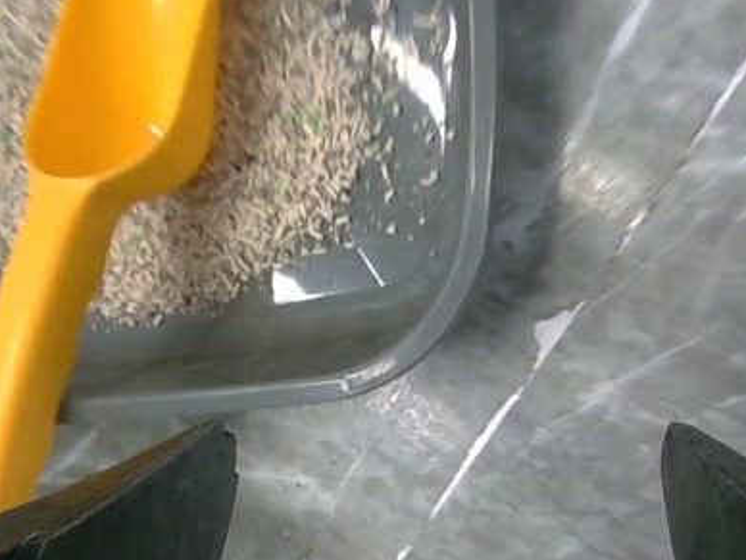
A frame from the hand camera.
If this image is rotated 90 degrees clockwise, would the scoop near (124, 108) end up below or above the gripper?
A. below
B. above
B

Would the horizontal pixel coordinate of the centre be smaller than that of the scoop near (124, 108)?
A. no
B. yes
A

